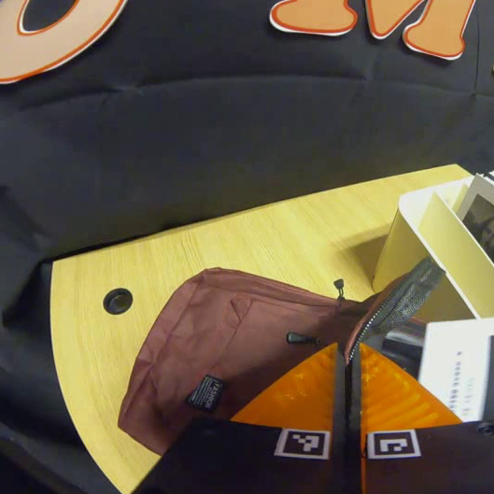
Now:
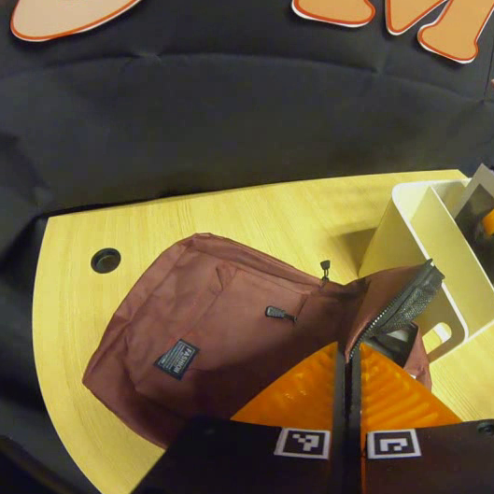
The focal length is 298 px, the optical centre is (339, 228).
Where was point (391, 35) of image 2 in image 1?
[376, 39]
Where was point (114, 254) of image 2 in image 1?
[125, 294]
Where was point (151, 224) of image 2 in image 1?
[158, 259]
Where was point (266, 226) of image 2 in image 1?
[274, 249]
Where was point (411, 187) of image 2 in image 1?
[416, 194]
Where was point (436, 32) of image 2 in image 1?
[421, 31]
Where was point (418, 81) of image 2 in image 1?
[408, 83]
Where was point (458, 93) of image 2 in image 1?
[449, 90]
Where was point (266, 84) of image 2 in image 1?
[254, 104]
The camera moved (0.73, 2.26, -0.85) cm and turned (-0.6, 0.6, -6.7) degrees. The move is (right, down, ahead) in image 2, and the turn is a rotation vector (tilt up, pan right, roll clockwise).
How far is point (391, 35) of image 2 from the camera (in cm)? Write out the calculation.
Same point in image 1: (376, 39)
Lens distortion: too large to triangulate
Depth by eye ≈ 35.5 cm
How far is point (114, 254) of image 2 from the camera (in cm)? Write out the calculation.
Same point in image 1: (125, 294)
Lens distortion: too large to triangulate
Depth by eye ≈ 37.3 cm
